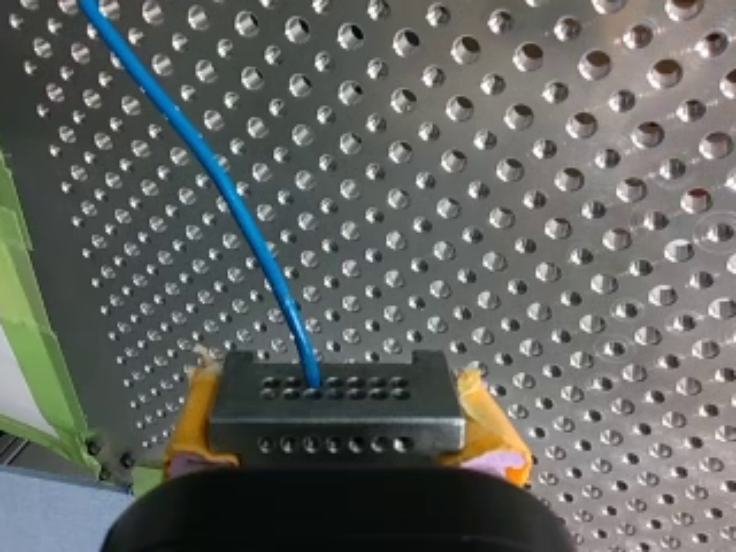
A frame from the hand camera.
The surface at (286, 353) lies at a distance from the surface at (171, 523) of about 279 millimetres.
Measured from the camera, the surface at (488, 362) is 308 millimetres away.
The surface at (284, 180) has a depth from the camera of 288 millimetres.
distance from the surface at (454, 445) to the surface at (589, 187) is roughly 158 millimetres
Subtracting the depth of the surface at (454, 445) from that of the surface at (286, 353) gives 242 millimetres.
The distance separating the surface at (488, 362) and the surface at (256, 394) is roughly 206 millimetres.
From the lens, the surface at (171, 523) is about 75 millimetres away.
